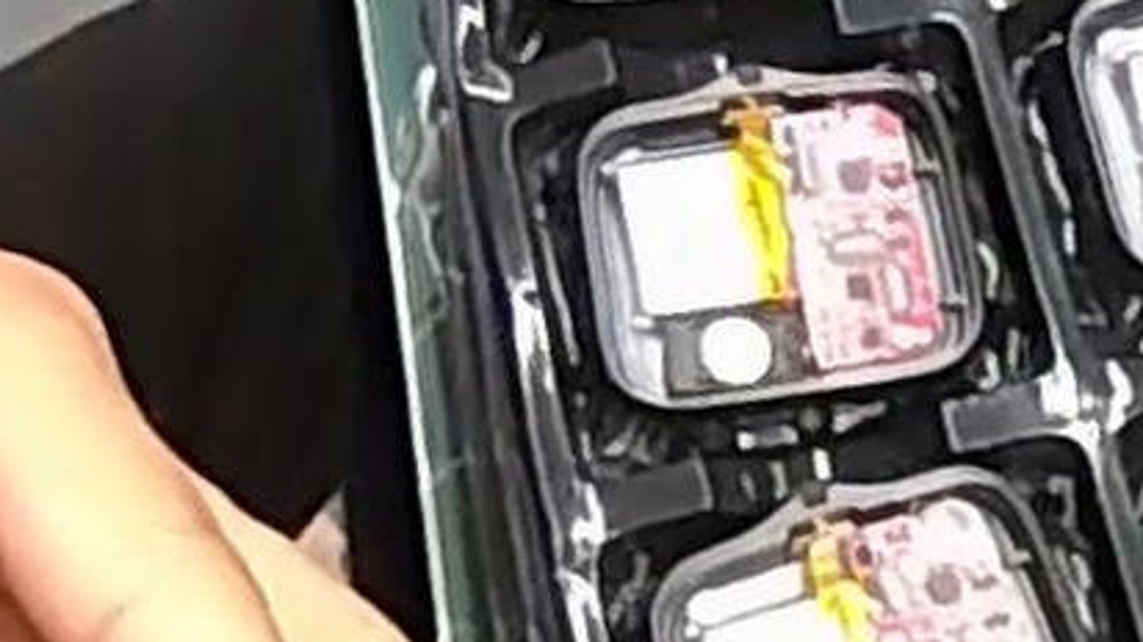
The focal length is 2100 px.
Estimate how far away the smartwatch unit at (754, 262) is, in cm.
23.6
